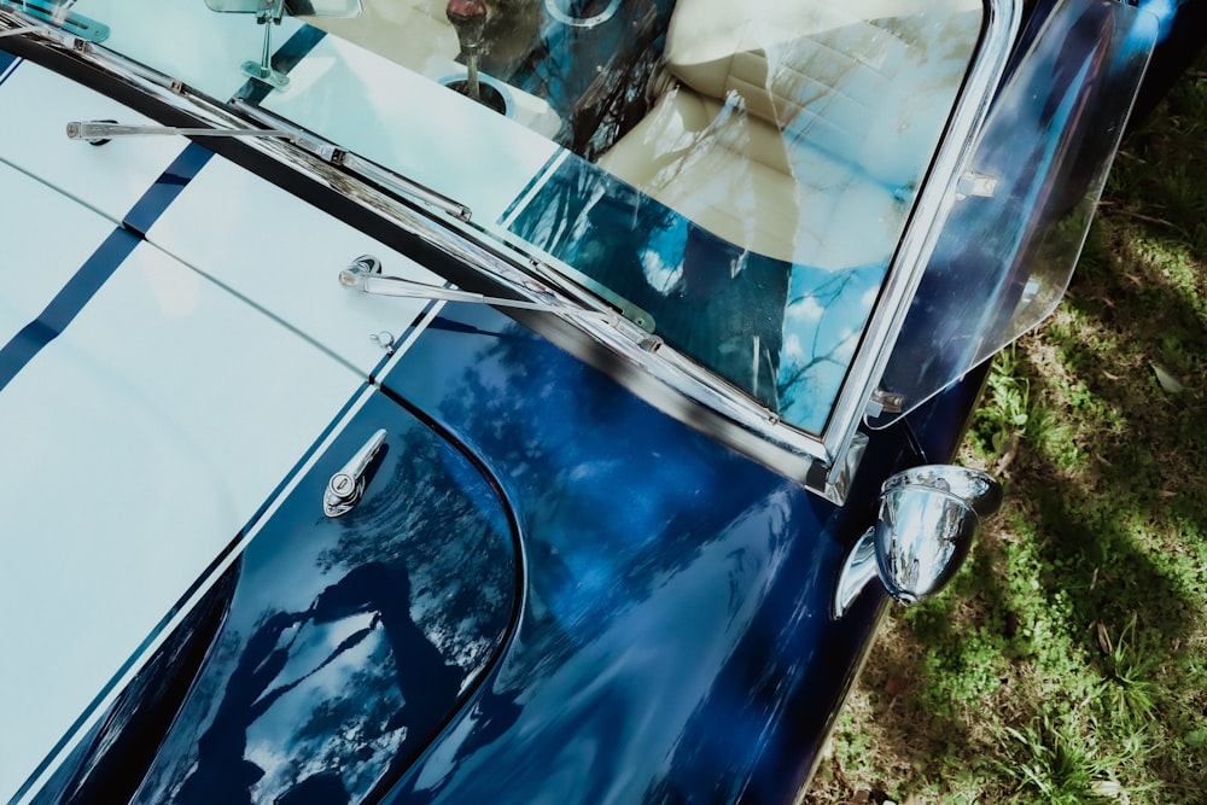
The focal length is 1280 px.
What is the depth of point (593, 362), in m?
1.093
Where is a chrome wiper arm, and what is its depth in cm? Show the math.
Pixel: (417, 289)
Edge pixels: (339, 274), (617, 320)
Span in the image = sqrt((617 - 339)**2 + (320 - 274)**2) = 282 px
Real span ~ 23.5 cm
Depth = focal length * real span / span in the image = 1280 * 23.5 / 282 = 106.7 cm
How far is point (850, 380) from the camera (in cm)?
108.4
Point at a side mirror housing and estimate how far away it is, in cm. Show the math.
Pixel: (919, 532)
Edge pixels: (832, 614), (983, 472)
Span in the image = sqrt((983 - 832)**2 + (614 - 472)**2) = 207 px
Real span ~ 17.0 cm
Depth = focal length * real span / span in the image = 1280 * 17.0 / 207 = 105.1 cm
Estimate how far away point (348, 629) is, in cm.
101.2
